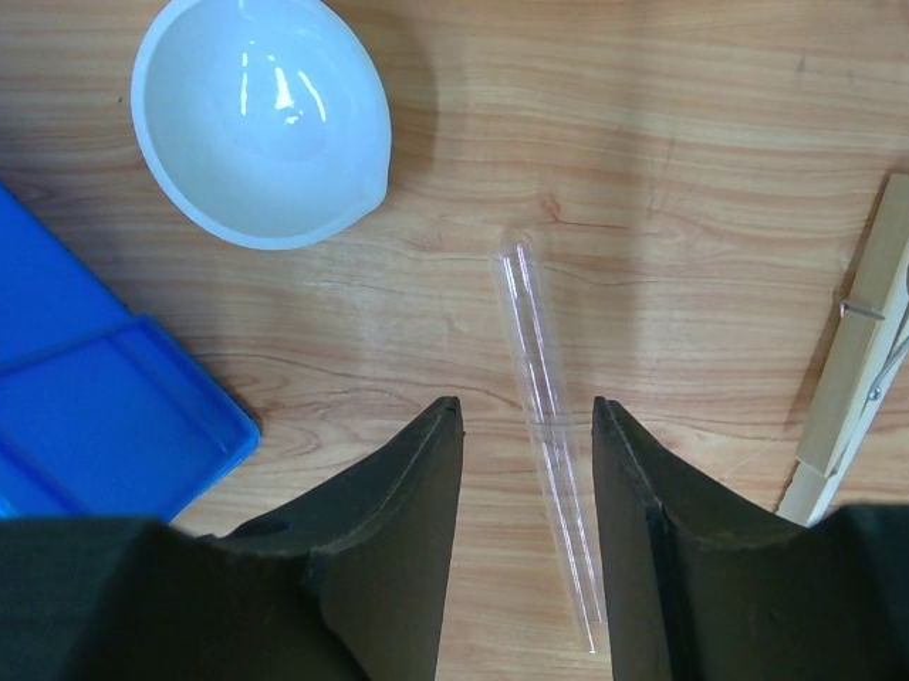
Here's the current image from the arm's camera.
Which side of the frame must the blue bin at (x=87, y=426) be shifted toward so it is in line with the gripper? right
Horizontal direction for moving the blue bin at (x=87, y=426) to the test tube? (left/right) right
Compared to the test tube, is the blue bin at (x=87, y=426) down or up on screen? down
